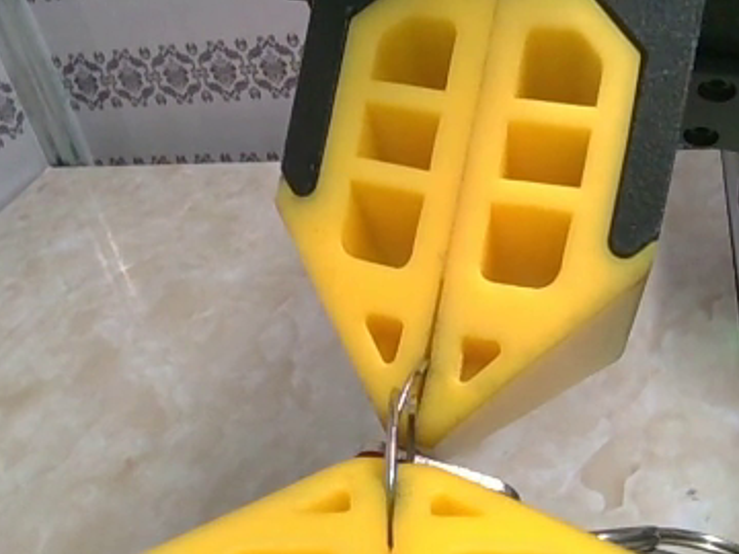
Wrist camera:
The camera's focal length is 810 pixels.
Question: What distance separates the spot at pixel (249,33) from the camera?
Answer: The depth is 81.9 centimetres.

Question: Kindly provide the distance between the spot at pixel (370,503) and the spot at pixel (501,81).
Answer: Straight line: 5.6 centimetres.

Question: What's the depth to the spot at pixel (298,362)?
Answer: 55.8 centimetres.

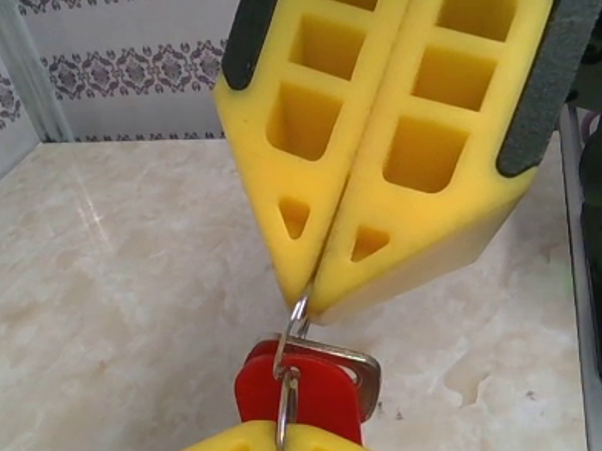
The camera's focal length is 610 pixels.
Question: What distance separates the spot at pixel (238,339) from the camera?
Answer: The depth is 48.7 centimetres.

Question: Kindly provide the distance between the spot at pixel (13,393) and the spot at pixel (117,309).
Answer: Straight line: 11.2 centimetres.

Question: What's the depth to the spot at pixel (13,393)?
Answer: 48.0 centimetres.

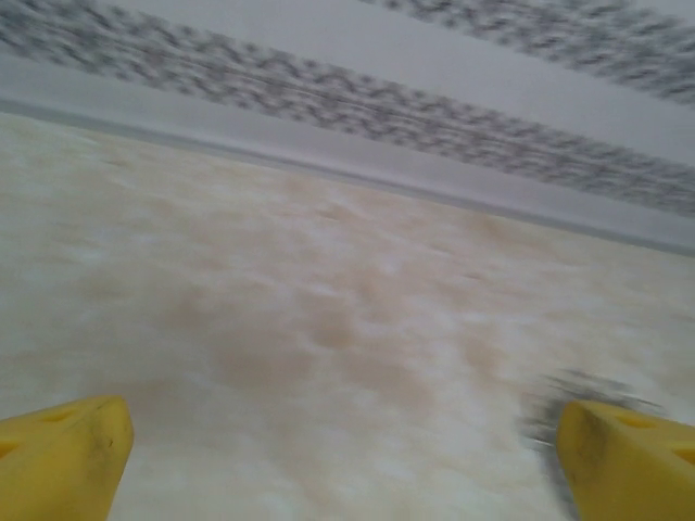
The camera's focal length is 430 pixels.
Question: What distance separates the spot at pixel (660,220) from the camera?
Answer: The depth is 61.1 centimetres.

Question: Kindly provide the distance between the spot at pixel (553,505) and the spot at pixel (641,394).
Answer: Straight line: 16.9 centimetres.

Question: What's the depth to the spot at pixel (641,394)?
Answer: 39.1 centimetres.

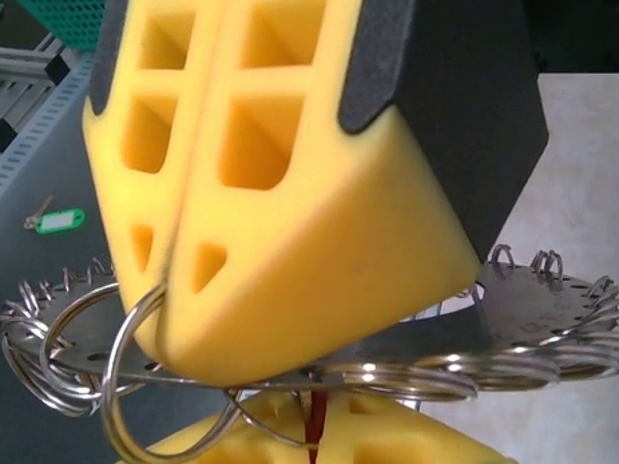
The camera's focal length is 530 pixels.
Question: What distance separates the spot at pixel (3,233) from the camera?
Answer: The depth is 52.3 centimetres.

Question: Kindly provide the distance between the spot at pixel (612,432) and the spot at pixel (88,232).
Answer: Straight line: 45.5 centimetres.

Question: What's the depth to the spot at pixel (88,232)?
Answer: 50.3 centimetres.

